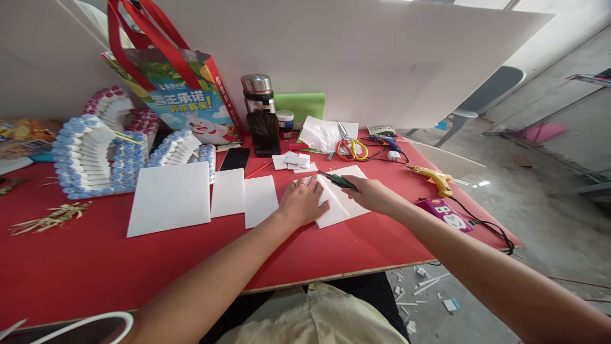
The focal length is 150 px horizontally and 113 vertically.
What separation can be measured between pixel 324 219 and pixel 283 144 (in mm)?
351

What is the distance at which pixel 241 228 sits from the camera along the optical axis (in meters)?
0.311

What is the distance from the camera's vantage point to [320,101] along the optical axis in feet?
1.413

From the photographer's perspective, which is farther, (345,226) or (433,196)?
(433,196)

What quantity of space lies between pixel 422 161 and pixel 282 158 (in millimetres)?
487

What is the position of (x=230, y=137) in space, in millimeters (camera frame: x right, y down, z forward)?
(-233, -144, 466)

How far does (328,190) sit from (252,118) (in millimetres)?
738

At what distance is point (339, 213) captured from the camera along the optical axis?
341 mm

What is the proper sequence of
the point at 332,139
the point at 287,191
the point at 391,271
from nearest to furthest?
the point at 287,191 < the point at 332,139 < the point at 391,271

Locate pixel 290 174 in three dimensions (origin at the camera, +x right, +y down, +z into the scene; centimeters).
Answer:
(-3.9, 0.7, 43.1)

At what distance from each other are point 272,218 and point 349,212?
0.184 metres

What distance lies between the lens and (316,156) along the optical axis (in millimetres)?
491

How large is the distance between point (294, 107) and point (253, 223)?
1.470 ft

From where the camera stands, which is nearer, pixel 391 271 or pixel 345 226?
pixel 345 226

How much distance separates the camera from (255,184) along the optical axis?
39.1cm

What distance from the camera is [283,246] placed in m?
0.295

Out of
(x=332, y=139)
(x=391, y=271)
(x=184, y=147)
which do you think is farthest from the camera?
(x=391, y=271)

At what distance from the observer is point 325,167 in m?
0.458

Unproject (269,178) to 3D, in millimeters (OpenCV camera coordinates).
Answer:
(-95, 23, 412)

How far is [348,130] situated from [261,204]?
43.8 cm

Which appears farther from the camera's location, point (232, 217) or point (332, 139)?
point (332, 139)

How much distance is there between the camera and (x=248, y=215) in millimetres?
332

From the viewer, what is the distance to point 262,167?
43.8cm
